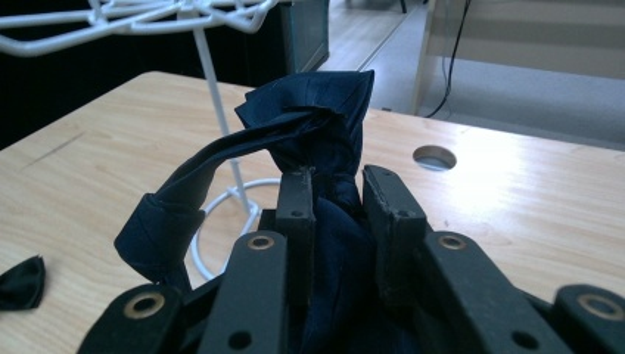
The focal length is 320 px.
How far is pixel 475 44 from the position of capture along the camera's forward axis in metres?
1.26

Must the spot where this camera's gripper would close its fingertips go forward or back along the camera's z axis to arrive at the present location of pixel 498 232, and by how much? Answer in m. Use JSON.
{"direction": "forward", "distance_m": 0.184}

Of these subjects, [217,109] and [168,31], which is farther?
[217,109]

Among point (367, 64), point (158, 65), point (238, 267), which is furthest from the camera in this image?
point (367, 64)

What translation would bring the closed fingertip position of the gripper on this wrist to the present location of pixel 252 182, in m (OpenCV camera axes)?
(-0.074, 0.000, 0.244)

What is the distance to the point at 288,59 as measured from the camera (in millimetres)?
1516

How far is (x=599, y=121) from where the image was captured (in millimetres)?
1468

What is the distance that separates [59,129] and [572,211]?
659 mm

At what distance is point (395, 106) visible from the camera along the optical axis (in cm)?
165.7

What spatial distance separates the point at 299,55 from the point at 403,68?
2.265 feet

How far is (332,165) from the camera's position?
10.3 cm

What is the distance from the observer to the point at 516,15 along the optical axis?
44.97 inches

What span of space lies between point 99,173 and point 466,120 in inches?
61.15

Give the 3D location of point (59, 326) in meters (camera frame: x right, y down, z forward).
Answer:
(-0.200, 0.119, 0.252)

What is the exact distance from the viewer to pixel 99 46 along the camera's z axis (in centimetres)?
110.3

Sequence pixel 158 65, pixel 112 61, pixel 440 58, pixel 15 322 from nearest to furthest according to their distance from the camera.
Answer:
pixel 15 322 → pixel 112 61 → pixel 158 65 → pixel 440 58

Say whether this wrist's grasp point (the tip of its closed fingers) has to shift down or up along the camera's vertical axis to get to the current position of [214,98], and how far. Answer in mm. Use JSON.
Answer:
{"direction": "up", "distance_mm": 60}

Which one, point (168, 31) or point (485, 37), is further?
point (485, 37)

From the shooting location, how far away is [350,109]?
111 millimetres

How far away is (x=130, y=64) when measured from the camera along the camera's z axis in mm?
1228

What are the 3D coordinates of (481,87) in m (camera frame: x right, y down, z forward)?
(0.937, -0.491, 1.763)

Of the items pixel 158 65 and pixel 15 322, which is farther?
pixel 158 65

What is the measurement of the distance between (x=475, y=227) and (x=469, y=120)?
55.77 inches

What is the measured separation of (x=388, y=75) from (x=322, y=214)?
1980mm

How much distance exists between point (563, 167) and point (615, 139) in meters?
1.45

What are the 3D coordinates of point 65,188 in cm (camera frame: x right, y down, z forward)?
(-29.0, 1.3, 37.4)

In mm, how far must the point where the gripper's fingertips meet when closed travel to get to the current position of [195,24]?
102
